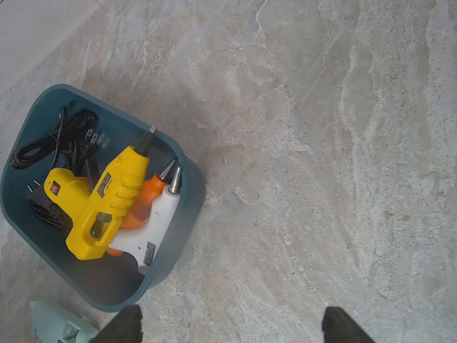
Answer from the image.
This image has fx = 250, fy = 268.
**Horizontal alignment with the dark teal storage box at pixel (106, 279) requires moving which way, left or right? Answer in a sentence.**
To center on the dark teal storage box at pixel (106, 279), the arm must translate left.

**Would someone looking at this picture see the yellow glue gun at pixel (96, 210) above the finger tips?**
Yes.

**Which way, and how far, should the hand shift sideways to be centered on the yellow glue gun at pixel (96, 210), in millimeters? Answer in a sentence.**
To line the gripper up with the yellow glue gun at pixel (96, 210), it needs to move 127 millimeters left.

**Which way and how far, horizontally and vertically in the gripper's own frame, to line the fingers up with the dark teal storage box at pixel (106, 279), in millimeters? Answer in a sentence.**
The alignment correction needed for the dark teal storage box at pixel (106, 279) in the gripper's own frame is 137 millimeters left and 126 millimeters down.

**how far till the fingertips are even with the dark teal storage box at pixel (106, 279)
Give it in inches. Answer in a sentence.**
The fingertips would draw level with the dark teal storage box at pixel (106, 279) after a forward move of 5.1 inches.

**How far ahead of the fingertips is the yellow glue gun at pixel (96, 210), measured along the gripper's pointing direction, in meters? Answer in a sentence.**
The forward distance from the fingertips along the approach axis to the yellow glue gun at pixel (96, 210) is 0.129 meters.

